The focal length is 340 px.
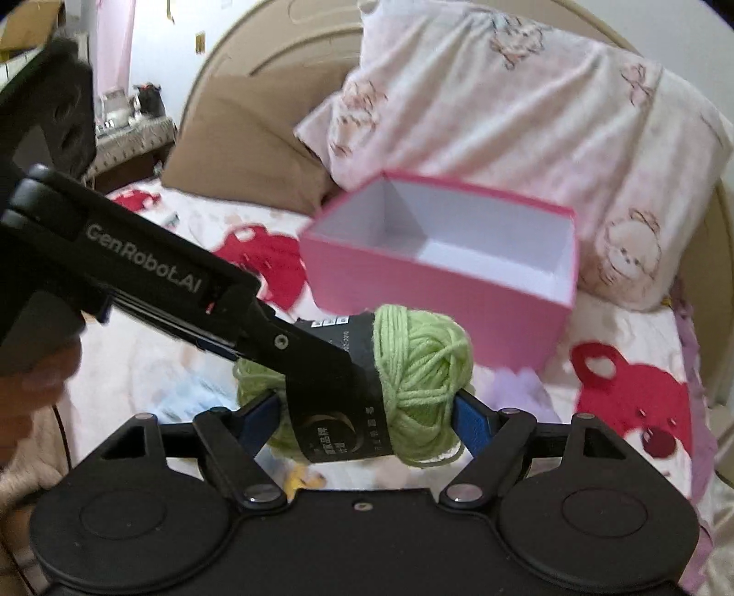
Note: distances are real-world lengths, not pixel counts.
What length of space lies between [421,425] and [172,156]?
2.880ft

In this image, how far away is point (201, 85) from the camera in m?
0.763

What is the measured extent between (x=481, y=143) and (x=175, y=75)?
1233mm

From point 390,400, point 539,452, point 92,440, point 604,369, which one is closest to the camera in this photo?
point 539,452

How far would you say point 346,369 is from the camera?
0.409 ft

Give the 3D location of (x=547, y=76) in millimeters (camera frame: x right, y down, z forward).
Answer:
(235, -313, 310)

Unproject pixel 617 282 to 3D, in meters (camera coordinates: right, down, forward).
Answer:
(0.326, -0.048, 0.353)

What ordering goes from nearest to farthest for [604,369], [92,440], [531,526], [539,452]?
[531,526] < [539,452] < [92,440] < [604,369]

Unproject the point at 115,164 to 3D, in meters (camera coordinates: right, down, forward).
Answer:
(-0.964, -0.603, 0.968)

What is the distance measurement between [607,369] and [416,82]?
17.19 inches

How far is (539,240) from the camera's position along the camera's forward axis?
1.257 ft

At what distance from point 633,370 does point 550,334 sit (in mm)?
148

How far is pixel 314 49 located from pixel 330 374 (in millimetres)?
739

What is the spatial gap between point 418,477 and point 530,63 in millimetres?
495

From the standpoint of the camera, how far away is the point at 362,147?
46.5 centimetres

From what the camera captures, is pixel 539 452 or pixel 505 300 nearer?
pixel 539 452

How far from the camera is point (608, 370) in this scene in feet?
0.963

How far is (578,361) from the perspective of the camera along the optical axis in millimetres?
312

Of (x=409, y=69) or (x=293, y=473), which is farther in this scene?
(x=409, y=69)

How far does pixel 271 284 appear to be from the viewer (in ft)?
1.401

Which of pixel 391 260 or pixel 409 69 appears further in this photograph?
pixel 409 69

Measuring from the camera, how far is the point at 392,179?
432 mm

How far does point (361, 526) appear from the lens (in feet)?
0.167
